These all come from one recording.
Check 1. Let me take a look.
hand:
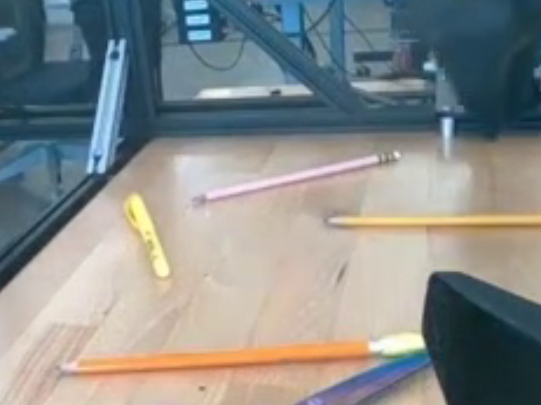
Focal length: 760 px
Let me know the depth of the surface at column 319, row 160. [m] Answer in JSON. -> {"result_m": 0.708}
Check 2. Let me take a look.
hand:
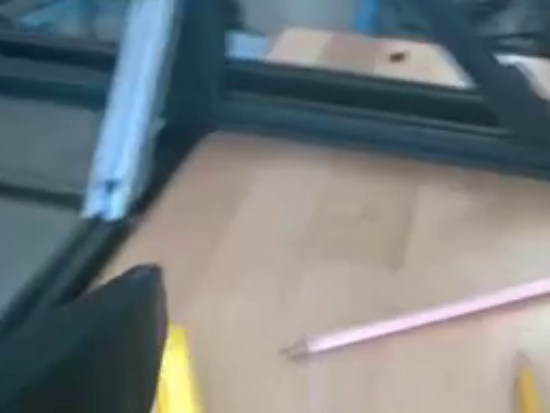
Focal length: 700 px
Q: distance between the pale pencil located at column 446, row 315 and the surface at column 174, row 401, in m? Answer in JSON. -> {"result_m": 0.129}
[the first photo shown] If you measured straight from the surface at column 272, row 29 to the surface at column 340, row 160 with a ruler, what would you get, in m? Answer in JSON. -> {"result_m": 0.150}
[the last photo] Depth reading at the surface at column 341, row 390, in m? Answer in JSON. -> {"result_m": 0.285}
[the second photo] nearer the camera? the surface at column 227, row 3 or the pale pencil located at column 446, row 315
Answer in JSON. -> {"result": "pale pencil located at column 446, row 315"}
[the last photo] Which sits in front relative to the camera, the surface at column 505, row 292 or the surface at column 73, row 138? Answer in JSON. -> {"result": "surface at column 505, row 292"}
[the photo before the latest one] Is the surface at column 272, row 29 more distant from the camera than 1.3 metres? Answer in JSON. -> {"result": false}
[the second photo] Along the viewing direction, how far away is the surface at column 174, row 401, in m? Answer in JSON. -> {"result_m": 0.270}
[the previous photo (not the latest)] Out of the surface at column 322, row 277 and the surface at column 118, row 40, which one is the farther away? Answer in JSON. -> {"result": "surface at column 118, row 40"}
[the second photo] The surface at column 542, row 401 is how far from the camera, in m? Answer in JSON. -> {"result_m": 0.279}
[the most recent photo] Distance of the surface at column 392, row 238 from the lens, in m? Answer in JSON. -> {"result_m": 0.366}
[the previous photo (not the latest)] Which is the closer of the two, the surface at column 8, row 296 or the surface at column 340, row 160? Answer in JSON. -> {"result": "surface at column 8, row 296"}
